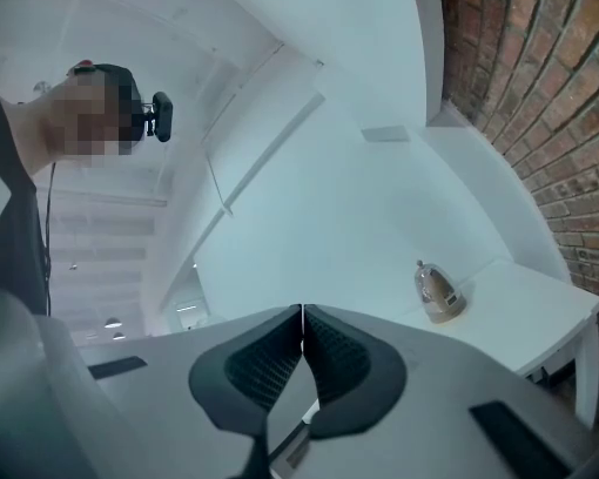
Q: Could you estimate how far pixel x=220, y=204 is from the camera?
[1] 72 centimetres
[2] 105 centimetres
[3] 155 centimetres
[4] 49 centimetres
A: 3
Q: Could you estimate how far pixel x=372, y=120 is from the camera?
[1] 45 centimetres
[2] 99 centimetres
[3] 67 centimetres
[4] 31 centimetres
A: 3
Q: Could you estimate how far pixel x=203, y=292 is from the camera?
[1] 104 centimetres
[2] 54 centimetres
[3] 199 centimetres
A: 3
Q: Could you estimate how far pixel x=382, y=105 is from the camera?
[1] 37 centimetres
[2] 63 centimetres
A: 2
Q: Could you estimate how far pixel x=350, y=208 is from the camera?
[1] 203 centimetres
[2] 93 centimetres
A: 2
